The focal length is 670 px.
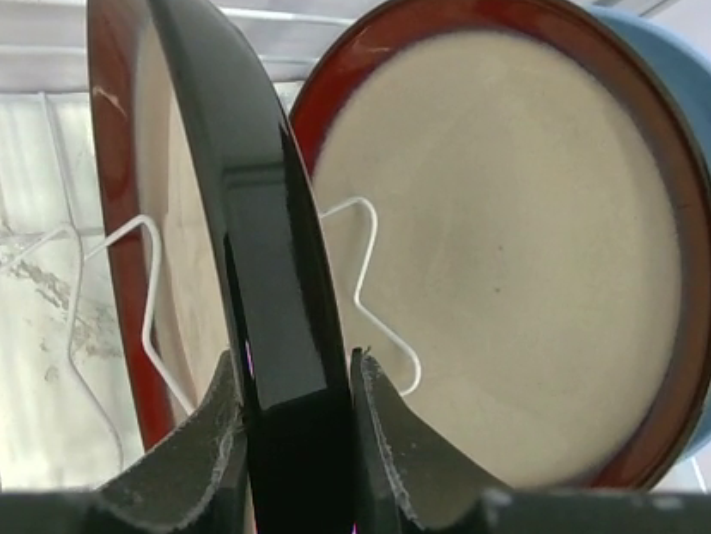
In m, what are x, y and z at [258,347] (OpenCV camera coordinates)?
(-0.015, 0.013, 0.106)

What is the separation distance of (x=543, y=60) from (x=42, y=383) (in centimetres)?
22.8

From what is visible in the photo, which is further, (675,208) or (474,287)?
(474,287)

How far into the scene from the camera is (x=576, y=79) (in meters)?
0.22

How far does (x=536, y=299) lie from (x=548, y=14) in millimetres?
95

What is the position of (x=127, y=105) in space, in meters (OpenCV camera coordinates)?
(-0.078, -0.056, 0.227)

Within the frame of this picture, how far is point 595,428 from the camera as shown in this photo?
0.741ft

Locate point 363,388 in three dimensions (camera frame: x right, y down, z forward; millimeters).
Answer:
(1, 22, 120)

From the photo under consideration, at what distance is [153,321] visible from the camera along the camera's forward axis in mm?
248

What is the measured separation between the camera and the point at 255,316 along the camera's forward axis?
10.7cm

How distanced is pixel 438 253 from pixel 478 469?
0.19m

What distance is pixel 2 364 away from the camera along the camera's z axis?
0.862 ft

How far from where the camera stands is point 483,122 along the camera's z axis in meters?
0.25

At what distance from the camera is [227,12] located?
0.29m

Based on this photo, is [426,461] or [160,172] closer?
[426,461]

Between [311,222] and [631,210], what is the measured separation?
4.98 inches

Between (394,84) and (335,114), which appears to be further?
(335,114)

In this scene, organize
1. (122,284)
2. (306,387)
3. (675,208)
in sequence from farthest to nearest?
(122,284), (675,208), (306,387)

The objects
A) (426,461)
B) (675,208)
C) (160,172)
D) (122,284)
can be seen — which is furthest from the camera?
(122,284)

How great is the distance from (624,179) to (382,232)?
10.9cm

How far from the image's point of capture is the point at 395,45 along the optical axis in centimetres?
26.3

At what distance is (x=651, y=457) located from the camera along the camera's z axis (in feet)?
0.69

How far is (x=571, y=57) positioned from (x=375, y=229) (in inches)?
4.17
